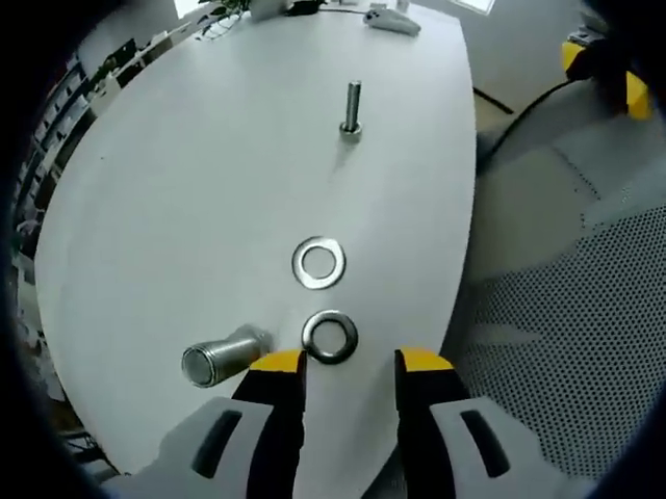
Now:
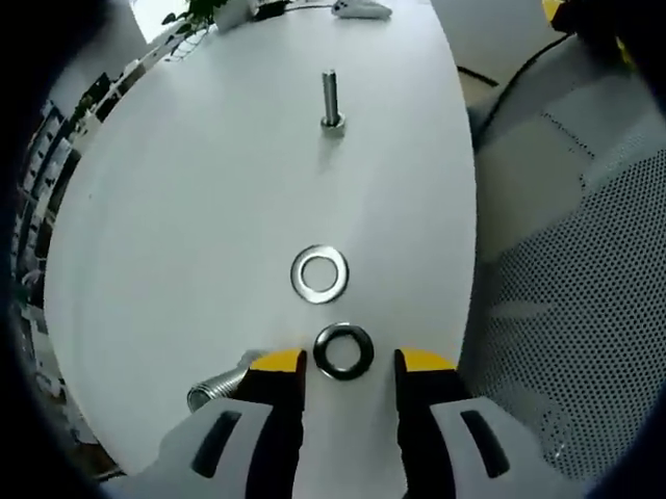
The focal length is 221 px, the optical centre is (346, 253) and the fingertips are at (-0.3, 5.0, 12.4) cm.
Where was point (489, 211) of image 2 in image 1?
[481, 234]
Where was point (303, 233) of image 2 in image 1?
[308, 224]
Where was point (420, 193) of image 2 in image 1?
[421, 205]
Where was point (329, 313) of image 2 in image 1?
[322, 299]
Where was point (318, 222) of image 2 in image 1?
[324, 217]
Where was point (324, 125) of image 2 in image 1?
[342, 129]
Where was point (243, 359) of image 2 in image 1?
[238, 331]
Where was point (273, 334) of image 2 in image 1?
[268, 314]
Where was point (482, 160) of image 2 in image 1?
[483, 184]
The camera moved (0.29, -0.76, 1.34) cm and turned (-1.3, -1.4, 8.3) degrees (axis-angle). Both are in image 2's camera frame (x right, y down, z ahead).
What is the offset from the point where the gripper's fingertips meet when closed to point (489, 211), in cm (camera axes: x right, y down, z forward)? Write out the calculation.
In image 1: (481, 234)
Lens distortion: too large to triangulate
Estimated depth ≈ 16.0 cm
Right of the camera ≈ 12.4 cm
Down from the camera ≈ -3.7 cm
Offset = (right, down, depth) - fingertips = (12.4, -3.7, 16.0) - (-0.3, 5.0, 12.4) = (12.7, -8.7, 3.6) cm
If I closed now, would that point be between the fingertips? no
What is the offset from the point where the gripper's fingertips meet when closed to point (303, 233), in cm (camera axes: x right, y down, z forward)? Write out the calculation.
In image 1: (308, 224)
Lens distortion: small
With the camera's turn undone = (308, 224) rotated by (1.3, 1.4, -8.3) degrees = (309, 224)
Shift in y = 224 - 233 = -9 px, too small to triangulate
Estimated depth ≈ 15.0 cm
Right of the camera = (x - centre x) * depth / focal length = (303 - 346) * 15.0 / 221 = -2.9 cm
Down from the camera = (y - centre y) * depth / focal length = (233 - 253) * 15.0 / 221 = -1.4 cm
Offset = (right, down, depth) - fingertips = (-2.9, -1.4, 15.0) - (-0.3, 5.0, 12.4) = (-2.6, -6.4, 2.6) cm
If I closed now, would that point be between the fingertips? no
